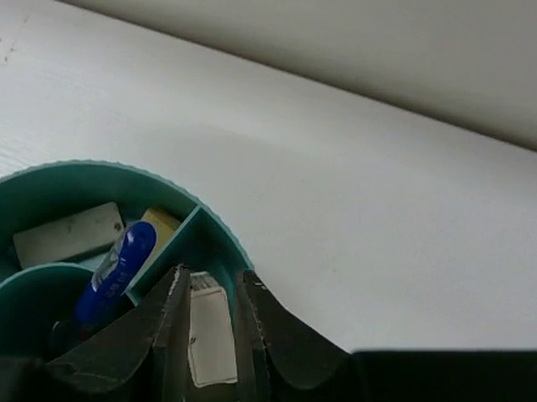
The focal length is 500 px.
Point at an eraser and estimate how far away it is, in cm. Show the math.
Pixel: (78, 236)
Edge pixels: (17, 256), (121, 221)
Size in pixels = sqrt((121 - 17)^2 + (256 - 221)^2) = 110 px
Physical size: about 5.4 cm
Depth = focal length * physical size / size in pixels = 500 * 5.4 / 110 = 24.5 cm
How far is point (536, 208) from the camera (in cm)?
30.3
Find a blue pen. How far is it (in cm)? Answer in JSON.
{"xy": [131, 250], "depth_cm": 16.4}
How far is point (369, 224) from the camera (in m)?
0.297
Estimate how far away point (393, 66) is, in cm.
28.8
